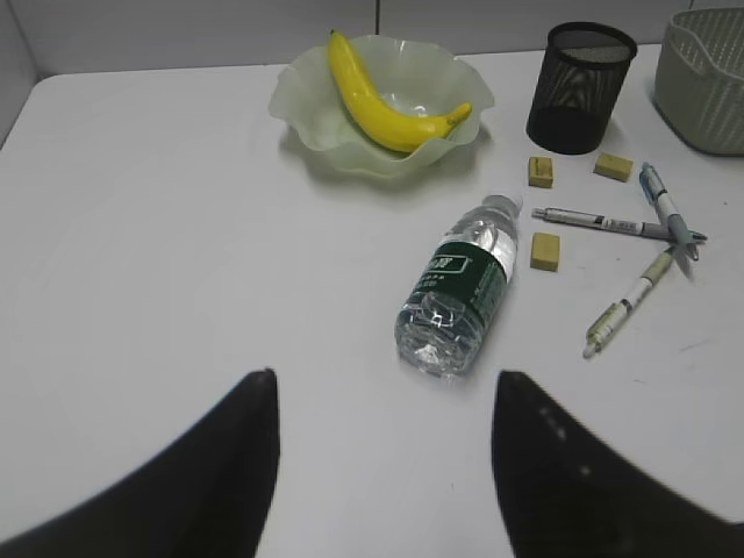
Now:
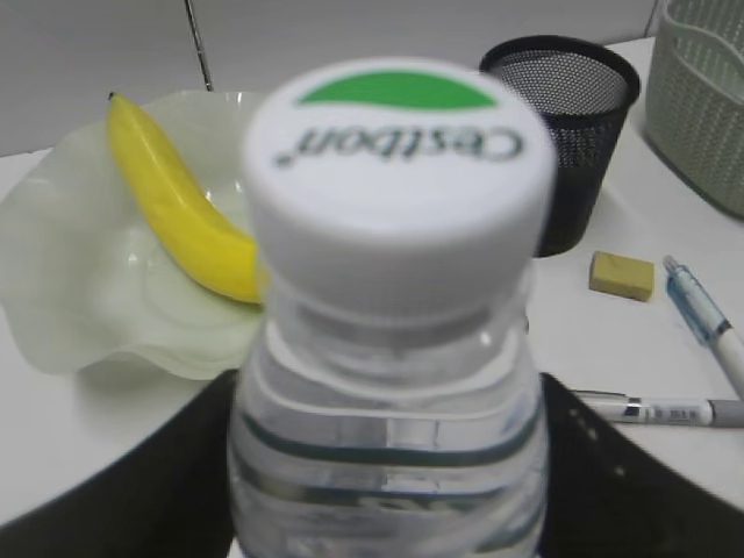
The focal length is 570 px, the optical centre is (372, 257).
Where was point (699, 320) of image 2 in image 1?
[651, 190]
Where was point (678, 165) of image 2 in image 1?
[668, 118]
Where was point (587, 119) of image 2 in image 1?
[600, 65]
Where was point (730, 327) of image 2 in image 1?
[665, 192]
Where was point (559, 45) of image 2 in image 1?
[596, 28]
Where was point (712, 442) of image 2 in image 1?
[640, 242]
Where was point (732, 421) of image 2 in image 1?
[653, 234]
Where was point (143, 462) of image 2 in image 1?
on the gripper
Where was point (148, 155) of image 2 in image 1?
[352, 66]
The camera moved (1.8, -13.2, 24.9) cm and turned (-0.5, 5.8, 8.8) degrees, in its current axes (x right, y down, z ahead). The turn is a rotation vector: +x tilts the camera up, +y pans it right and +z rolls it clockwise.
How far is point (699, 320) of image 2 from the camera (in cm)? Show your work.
Same point in image 1: (651, 190)
Lens distortion: small
Without the rotation = (651, 190) rotated by (0.5, -5.8, -8.8) degrees = (570, 152)
Shift in y = 152 − 320 = -168 px
Pixels from centre = 152 − 257 = -105 px
Depth = (focal length × move down − pixels from centre × move ahead) / shift = (570 × (-13.2) − (-105) × 24.9) / (-168) = (-7524 − (-2614.5)) / (-168) = -4909.5 / (-168) = 29.2 cm
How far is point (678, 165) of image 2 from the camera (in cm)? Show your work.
Same point in image 1: (668, 118)
Lens distortion: small
Without the rotation = (668, 118) rotated by (0.5, -5.8, -8.8) degrees = (575, 81)
Shift in x = 575 − 678 = -103 px
Pixels from centre = 575 − 372 = 203 px
Depth = (focal length × move right − pixels from centre × move ahead) / shift = (570 × 1.8 − 203 × 24.9) / (-103) = (1026 − 5054.7) / (-103) = -4028.7 / (-103) = 39.1 cm
